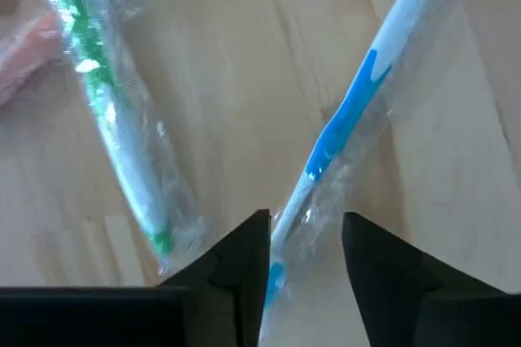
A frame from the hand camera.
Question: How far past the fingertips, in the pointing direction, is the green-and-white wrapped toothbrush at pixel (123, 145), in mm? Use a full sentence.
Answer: The green-and-white wrapped toothbrush at pixel (123, 145) lies ahead of the gripper tips, along the gripper axis, by 25 mm.

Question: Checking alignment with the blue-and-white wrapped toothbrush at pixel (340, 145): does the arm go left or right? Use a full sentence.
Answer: The side of the gripper that the blue-and-white wrapped toothbrush at pixel (340, 145) is on is the right.

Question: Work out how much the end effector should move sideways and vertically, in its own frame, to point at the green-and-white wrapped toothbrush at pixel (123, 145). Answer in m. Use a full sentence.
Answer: The sideways and vertical offset from the gripper's axis to the green-and-white wrapped toothbrush at pixel (123, 145) is 0.073 m left and 0.024 m up.

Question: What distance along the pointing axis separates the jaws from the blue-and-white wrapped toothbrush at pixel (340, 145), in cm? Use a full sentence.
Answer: The approach-axis offset between the TCP and the blue-and-white wrapped toothbrush at pixel (340, 145) is 3.5 cm.

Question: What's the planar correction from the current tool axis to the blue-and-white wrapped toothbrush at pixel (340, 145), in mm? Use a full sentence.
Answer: In the gripper's own frame, pointing the fingers straight at the blue-and-white wrapped toothbrush at pixel (340, 145) calls for a shift of 16 mm right and 22 mm up.

